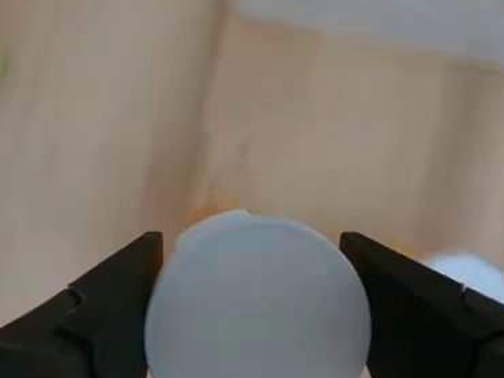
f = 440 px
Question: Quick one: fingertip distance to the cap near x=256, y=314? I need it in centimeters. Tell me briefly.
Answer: Distance is 3.0 centimeters.

